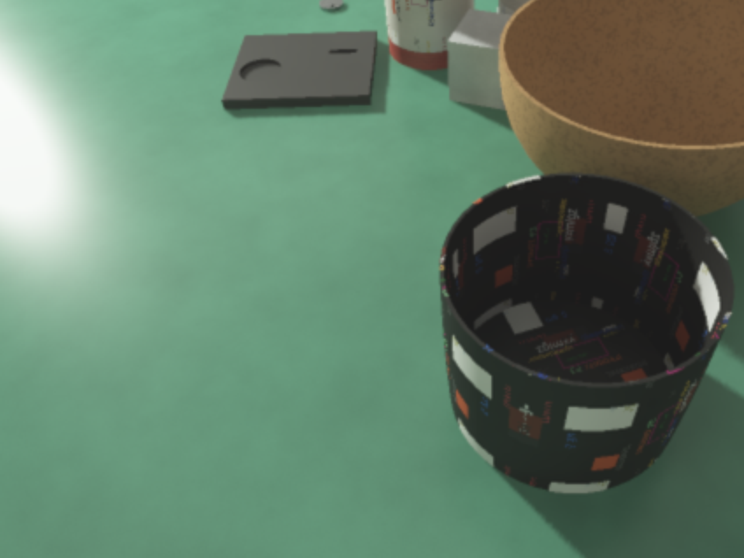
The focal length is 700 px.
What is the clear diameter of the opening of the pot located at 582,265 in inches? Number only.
4
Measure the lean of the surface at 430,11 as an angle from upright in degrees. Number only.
0
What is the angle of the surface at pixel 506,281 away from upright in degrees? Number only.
2
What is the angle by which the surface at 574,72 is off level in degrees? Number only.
57
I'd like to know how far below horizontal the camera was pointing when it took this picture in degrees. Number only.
48
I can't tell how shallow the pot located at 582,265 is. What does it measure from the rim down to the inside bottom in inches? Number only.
3
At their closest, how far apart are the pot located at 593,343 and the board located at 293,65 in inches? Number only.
8
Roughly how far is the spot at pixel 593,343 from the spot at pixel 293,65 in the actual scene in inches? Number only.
13
